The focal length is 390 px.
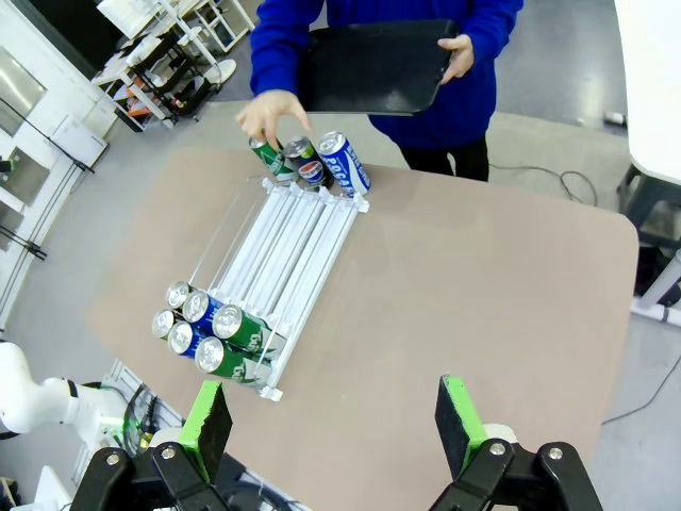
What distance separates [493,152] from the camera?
1.678m

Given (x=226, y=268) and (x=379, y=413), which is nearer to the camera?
(x=379, y=413)

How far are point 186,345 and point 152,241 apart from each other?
1.617 ft

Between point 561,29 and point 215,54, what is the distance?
2.877 metres

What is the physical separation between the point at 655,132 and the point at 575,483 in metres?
0.774

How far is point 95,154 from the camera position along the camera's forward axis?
3.216 metres

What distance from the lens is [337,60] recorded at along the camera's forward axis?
0.669 metres

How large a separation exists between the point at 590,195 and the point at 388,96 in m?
1.274

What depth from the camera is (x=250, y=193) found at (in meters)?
0.840

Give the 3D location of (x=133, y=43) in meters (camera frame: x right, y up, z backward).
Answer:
(-1.663, 1.775, -2.437)

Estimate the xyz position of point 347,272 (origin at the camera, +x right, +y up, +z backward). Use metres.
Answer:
(0.010, -0.012, -0.657)

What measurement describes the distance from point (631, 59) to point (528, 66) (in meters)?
1.414

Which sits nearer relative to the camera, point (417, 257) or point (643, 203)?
point (417, 257)

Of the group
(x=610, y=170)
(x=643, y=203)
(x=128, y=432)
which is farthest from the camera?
(x=610, y=170)

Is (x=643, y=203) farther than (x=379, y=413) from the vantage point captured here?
Yes

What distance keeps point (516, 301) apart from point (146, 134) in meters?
3.363

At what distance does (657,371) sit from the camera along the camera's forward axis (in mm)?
1041

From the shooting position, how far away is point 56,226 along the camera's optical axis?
311.6 centimetres

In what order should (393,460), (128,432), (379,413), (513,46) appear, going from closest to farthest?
(393,460), (379,413), (128,432), (513,46)

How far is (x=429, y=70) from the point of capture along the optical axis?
575 millimetres

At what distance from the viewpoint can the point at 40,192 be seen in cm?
304.4

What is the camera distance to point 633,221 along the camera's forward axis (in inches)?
44.39

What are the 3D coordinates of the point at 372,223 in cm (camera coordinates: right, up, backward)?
(5.6, 7.3, -67.9)
